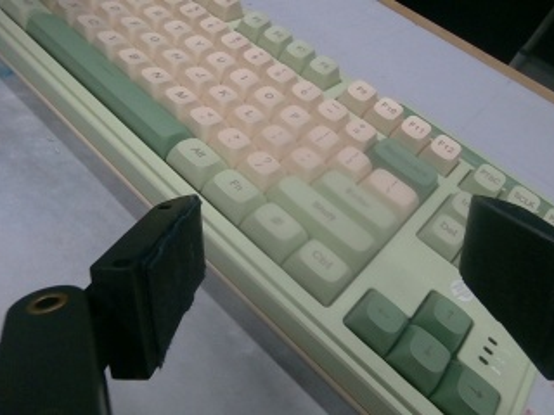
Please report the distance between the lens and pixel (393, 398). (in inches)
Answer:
4.8 inches or so.
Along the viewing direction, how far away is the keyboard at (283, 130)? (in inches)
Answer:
Depth: 7.3 inches.
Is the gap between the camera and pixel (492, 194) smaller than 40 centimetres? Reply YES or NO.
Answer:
YES
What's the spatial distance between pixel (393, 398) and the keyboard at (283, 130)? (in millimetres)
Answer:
Straight line: 124 millimetres.
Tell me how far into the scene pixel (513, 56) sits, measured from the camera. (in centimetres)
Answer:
That's 139.7 centimetres.
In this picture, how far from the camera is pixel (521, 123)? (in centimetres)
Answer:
31.6 centimetres.
